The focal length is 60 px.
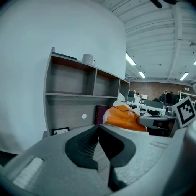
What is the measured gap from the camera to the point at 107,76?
58.1 cm

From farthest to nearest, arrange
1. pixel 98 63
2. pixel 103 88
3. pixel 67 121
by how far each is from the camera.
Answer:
pixel 103 88 → pixel 98 63 → pixel 67 121

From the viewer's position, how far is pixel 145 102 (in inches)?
84.15

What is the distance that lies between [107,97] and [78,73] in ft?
1.073

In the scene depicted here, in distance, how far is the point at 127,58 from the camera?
186.0 cm

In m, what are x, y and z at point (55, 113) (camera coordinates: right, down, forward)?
(-0.338, 0.126, 0.393)

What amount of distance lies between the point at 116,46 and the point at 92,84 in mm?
759

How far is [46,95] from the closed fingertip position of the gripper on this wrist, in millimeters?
371

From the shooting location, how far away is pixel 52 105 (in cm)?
37.1

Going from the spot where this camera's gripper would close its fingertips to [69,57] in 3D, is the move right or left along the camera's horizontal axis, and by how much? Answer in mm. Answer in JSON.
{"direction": "left", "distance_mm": 185}

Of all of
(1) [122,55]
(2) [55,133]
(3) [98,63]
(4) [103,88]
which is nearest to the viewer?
(2) [55,133]

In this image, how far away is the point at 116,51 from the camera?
679 mm

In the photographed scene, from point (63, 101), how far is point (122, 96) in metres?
0.689

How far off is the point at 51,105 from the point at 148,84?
5.871 meters

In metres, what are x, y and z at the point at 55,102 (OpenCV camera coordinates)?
(-0.320, 0.031, 0.384)

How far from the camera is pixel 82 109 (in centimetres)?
53.7

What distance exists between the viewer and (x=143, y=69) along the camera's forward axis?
3.060 m

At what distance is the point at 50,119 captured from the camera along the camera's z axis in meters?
0.359

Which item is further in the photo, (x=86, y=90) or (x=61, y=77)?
(x=86, y=90)

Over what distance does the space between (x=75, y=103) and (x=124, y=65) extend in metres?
0.920

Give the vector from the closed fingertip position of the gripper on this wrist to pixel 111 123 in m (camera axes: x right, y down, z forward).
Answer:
(0.028, 0.024, 0.052)

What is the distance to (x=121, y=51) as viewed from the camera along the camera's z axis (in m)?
0.739

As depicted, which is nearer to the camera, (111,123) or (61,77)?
(111,123)

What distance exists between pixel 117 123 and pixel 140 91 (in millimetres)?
5571

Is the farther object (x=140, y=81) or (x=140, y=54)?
(x=140, y=81)

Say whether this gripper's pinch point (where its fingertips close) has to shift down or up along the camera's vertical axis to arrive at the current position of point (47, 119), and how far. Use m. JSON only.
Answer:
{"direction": "down", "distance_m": 0.083}

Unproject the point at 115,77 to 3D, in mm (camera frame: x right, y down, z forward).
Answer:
(175, -216, 561)
